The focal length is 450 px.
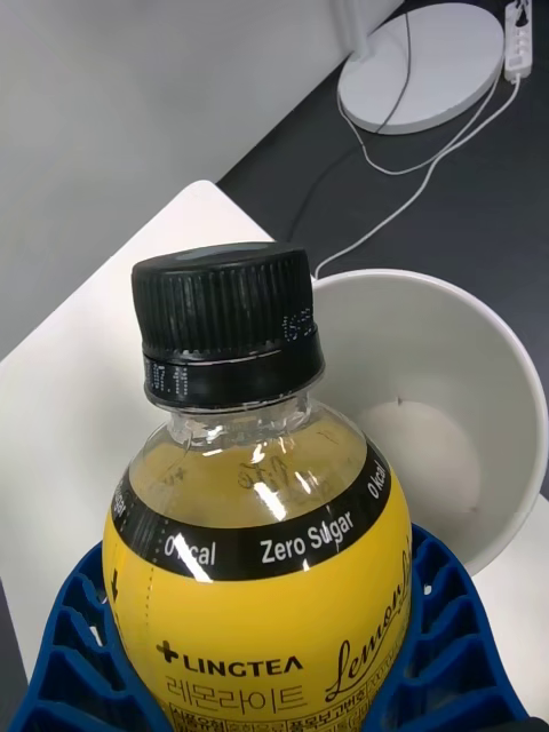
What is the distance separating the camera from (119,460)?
618mm

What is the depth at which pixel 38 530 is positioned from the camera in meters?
0.625

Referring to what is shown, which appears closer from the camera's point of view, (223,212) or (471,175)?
(223,212)

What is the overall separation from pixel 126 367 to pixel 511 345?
545mm

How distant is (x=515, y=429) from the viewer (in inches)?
10.61

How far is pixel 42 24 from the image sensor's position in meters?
1.158

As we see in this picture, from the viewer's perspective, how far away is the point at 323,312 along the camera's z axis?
13.59 inches

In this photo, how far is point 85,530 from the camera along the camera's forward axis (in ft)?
1.963

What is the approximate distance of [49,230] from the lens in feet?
4.978

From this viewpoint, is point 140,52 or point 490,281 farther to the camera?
point 140,52

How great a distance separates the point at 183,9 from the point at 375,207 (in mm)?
822

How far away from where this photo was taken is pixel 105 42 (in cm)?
126.0

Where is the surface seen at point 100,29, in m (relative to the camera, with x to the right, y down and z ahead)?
(-0.471, -0.948, 1.233)

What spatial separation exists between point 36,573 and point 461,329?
61.6cm

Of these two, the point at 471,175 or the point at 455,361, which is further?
the point at 471,175

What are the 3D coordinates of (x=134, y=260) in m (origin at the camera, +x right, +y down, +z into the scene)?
(-0.226, -0.184, 0.749)

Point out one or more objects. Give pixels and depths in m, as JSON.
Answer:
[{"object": "gray bin", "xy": [504, 367], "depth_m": 0.272}, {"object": "black cap", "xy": [223, 327], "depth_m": 0.084}]

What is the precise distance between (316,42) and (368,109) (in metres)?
0.339
